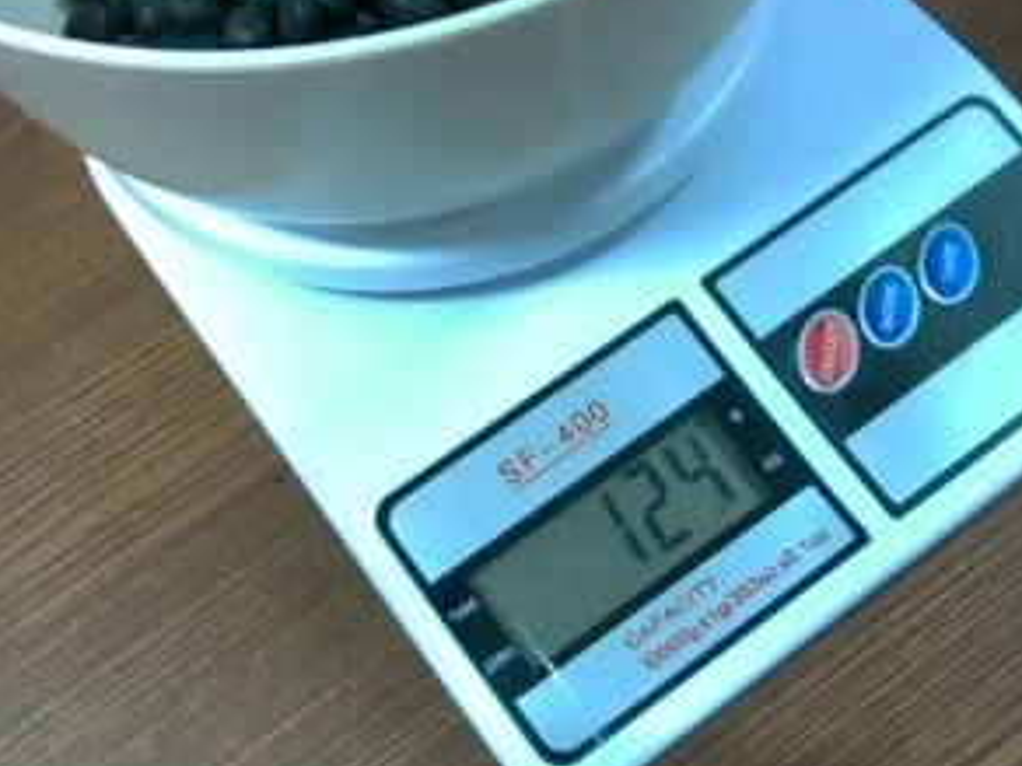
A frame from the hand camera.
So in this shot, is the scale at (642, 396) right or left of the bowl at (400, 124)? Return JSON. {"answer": "right"}
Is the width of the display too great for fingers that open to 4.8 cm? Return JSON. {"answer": false}
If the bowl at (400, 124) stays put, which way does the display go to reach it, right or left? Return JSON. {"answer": "left"}
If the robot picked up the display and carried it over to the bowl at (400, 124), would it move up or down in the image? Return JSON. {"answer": "up"}
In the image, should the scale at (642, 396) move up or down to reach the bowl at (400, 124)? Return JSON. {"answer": "up"}
